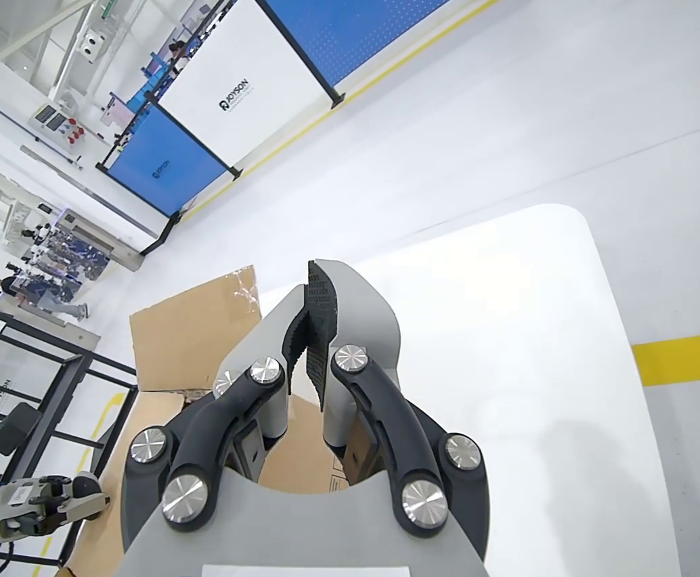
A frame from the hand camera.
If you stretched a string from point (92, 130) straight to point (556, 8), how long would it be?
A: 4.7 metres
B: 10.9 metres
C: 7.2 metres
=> A
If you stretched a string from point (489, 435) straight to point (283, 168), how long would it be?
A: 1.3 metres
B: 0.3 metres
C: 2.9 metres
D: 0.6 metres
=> C
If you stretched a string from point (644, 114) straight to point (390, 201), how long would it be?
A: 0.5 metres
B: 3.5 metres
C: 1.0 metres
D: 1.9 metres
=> C
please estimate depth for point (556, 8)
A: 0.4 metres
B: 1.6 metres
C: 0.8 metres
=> B
